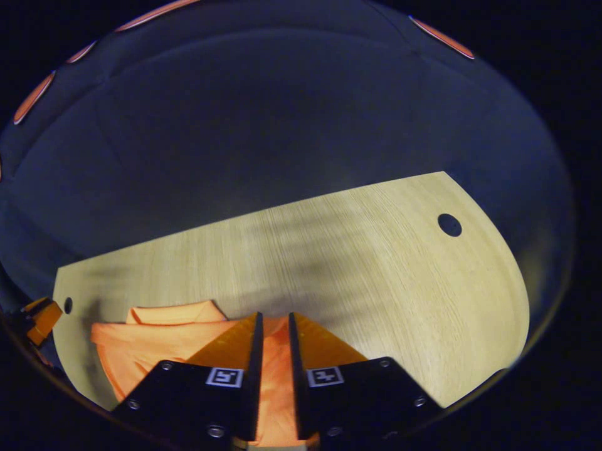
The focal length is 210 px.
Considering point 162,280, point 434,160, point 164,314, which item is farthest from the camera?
point 434,160

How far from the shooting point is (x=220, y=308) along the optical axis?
218 mm

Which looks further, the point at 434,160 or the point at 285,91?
the point at 434,160

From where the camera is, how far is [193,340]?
181mm

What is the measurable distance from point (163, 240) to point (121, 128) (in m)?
0.233

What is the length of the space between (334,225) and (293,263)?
0.092 m

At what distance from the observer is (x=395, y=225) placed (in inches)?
11.57

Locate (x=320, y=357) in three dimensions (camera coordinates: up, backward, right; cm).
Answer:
(-7.8, -8.4, 1.3)

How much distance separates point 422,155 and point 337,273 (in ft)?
0.955

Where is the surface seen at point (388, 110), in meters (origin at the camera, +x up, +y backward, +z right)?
(0.168, -0.204, 0.121)

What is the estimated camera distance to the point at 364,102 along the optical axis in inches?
7.37

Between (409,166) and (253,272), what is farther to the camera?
(409,166)

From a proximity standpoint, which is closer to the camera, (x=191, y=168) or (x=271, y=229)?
(x=191, y=168)

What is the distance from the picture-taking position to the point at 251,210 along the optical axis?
0.314m

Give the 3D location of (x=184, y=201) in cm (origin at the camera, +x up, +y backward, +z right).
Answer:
(4.0, -24.8, -16.3)

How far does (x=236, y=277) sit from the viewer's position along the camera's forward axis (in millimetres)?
246

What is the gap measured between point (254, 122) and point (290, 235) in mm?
179

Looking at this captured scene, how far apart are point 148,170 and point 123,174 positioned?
3.8 cm

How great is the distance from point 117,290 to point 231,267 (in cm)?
23.5

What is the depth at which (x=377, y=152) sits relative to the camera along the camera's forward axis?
0.900ft

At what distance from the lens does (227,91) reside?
13.8cm

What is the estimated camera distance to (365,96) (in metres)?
0.179

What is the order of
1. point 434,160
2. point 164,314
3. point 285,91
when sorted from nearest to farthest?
point 285,91 < point 164,314 < point 434,160
